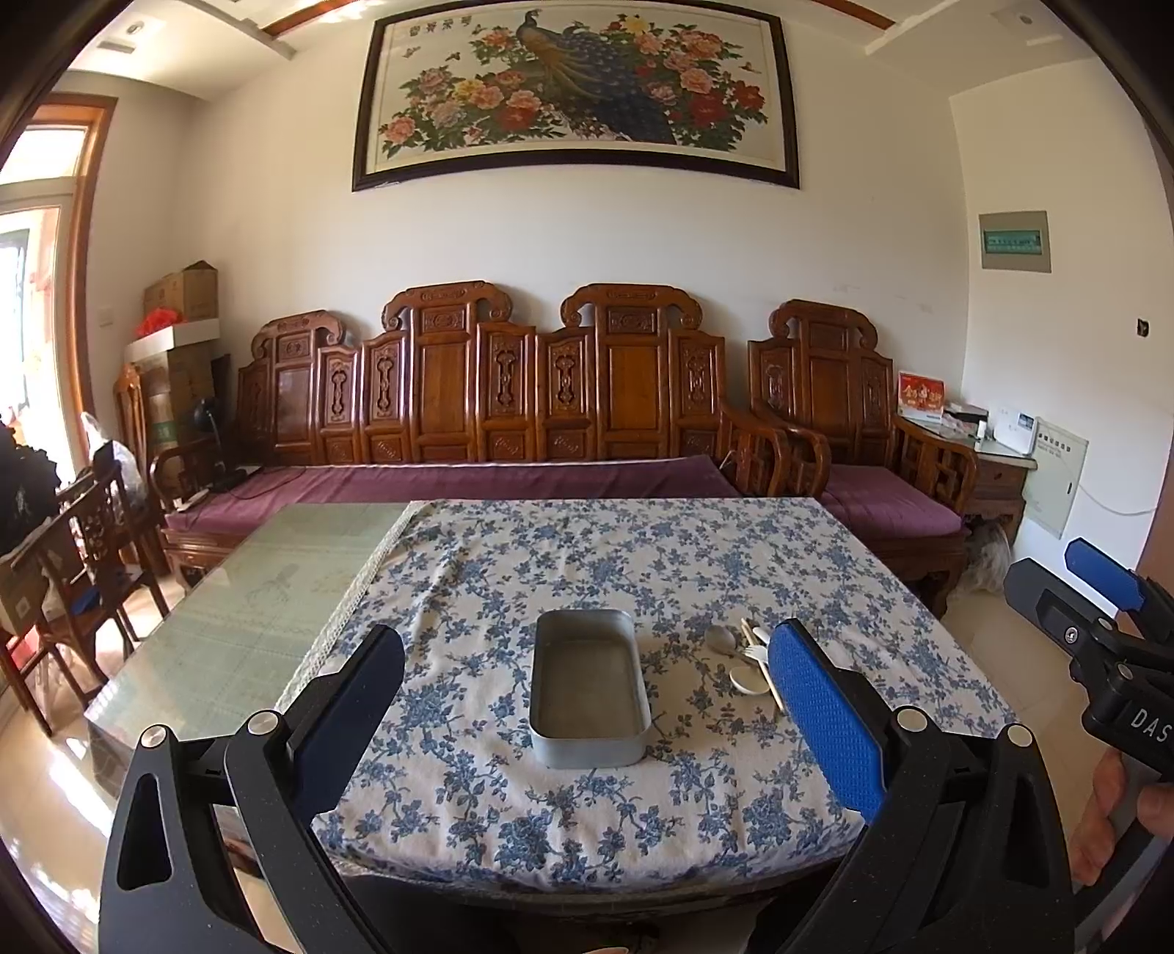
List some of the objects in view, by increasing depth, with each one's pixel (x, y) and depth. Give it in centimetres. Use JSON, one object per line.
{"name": "blue floral tablecloth", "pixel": [450, 786], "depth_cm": 37.6}
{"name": "rectangular metal tray", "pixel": [589, 708], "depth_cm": 48.6}
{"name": "white spoon", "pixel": [748, 680], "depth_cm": 50.8}
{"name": "metal spoon", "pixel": [718, 638], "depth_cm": 58.5}
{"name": "black desk lamp", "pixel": [204, 413], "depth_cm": 132.8}
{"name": "carved wooden sofa", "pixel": [904, 490], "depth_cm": 133.9}
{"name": "carved wooden sofa", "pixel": [454, 397], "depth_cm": 161.9}

